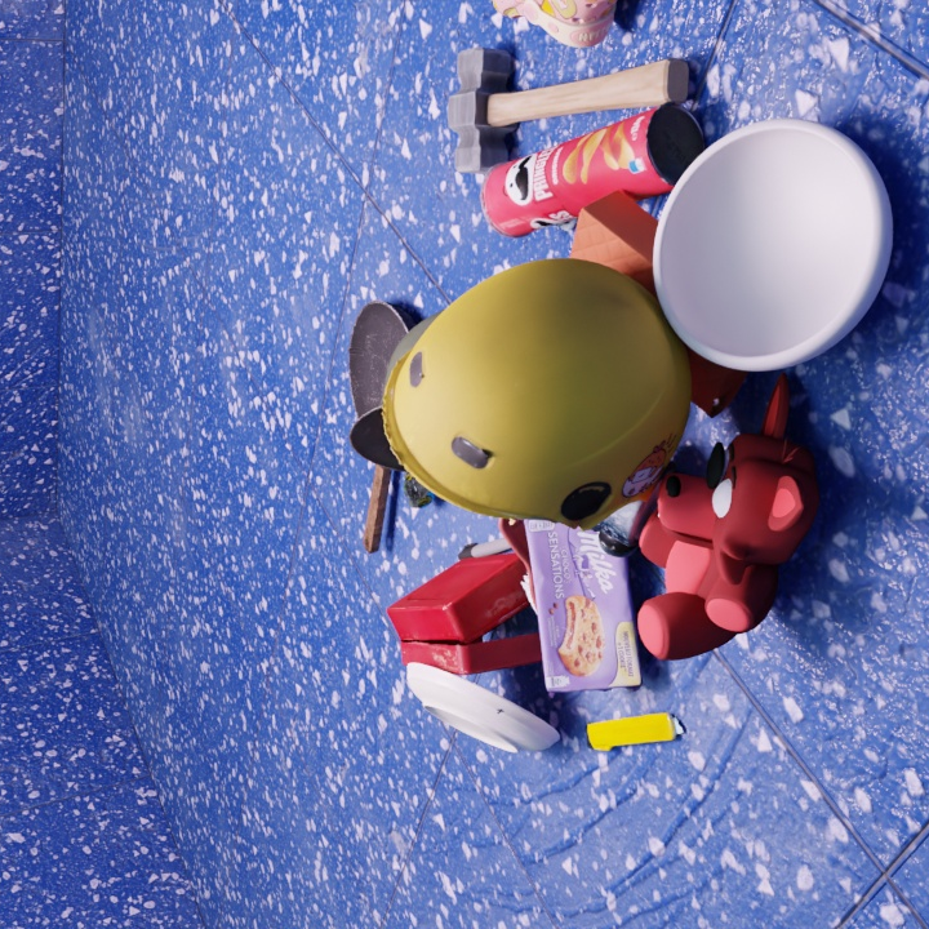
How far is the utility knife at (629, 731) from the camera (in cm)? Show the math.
Opposite edges: (588, 738), (680, 724)
Physical size across the view ≈ 9.2 cm
Size in pixels = √((680 − 588)² + (738 − 724)²) = 93 px
Focal length ≈ 1180 px
Depth = focal length × physical size ÷ size in pixels = 1180 × 9.2 ÷ 93 = 116.7 cm
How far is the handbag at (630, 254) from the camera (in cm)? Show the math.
Opposite edges: (586, 206), (738, 390)
Physical size across the view ≈ 19.5 cm
Size in pixels = √((738 − 586)² + (390 − 206)²) = 239 px
Depth = focal length × physical size ÷ size in pixels = 1180 × 19.5 ÷ 239 = 96.3 cm
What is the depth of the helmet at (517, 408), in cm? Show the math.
Opposite edges: (382, 393), (691, 393)
Physical size across the view ≈ 23.1 cm
Size in pixels = 691 − 382 = 309 px
Depth = focal length × physical size ÷ size in pixels = 1180 × 23.1 ÷ 309 = 88.2 cm
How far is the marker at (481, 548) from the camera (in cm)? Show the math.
Opposite edges: (458, 555), (510, 546)
Physical size across the view ≈ 6.1 cm
Size in pixels = √((510 − 458)² + (555 − 546)²) = 53 px
Depth = focal length × physical size ÷ size in pixels = 1180 × 6.1 ÷ 53 = 135.8 cm
